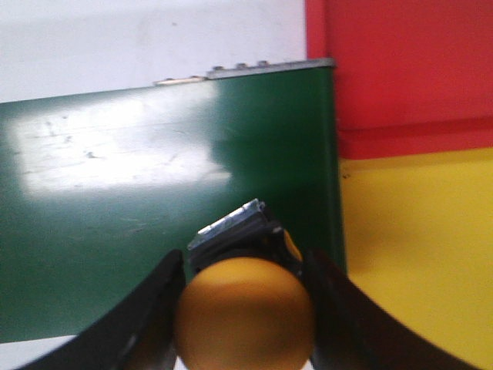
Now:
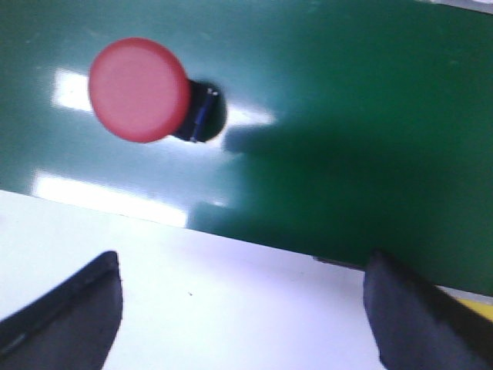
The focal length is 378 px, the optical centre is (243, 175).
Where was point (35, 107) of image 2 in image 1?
out of view
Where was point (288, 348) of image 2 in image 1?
out of view
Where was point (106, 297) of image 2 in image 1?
on the gripper
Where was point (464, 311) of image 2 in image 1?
on the gripper
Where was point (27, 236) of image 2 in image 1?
out of view
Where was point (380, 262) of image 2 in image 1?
on the gripper
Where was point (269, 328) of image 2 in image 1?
out of view
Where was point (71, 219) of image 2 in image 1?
out of view
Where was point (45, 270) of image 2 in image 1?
out of view
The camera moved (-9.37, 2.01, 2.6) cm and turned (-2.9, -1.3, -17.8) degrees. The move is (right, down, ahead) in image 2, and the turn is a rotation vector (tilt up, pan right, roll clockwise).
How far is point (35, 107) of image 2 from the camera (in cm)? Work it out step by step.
In image 1: out of view, so can't triangulate
Depth ≈ 21.6 cm
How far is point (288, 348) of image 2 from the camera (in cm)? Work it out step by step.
In image 1: out of view, so can't triangulate
Depth ≈ 29.7 cm
